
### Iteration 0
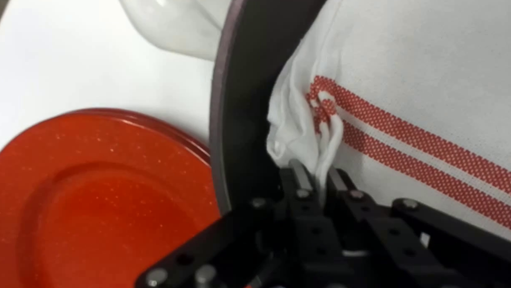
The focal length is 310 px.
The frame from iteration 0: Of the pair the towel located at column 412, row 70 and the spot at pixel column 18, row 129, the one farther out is the spot at pixel column 18, row 129.

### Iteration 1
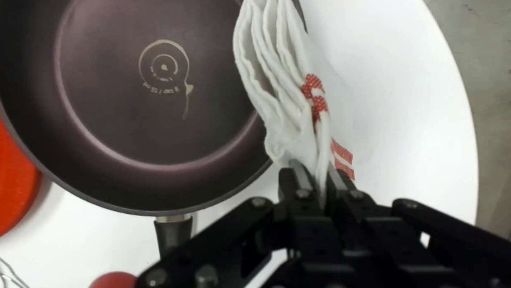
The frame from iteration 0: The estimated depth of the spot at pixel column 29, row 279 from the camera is 0.259 m.
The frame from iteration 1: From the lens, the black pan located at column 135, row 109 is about 0.361 m away.
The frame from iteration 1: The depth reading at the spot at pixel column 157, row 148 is 0.374 m.
